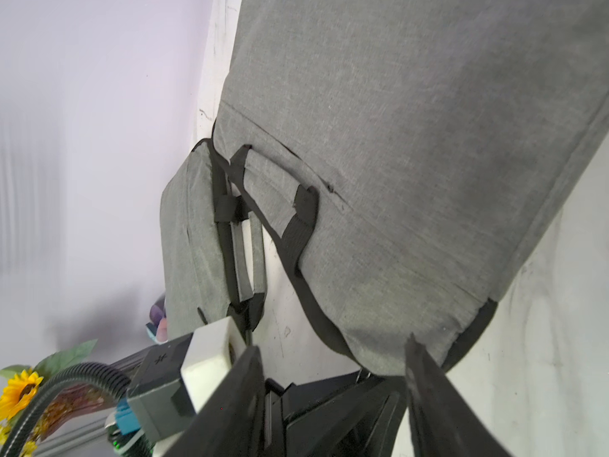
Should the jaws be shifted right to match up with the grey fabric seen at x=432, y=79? Yes.
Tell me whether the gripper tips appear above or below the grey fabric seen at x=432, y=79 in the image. Below.
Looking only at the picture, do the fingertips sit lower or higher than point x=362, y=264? Lower.
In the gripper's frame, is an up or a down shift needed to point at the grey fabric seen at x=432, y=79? up
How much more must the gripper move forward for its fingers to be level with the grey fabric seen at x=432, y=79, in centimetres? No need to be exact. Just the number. 11
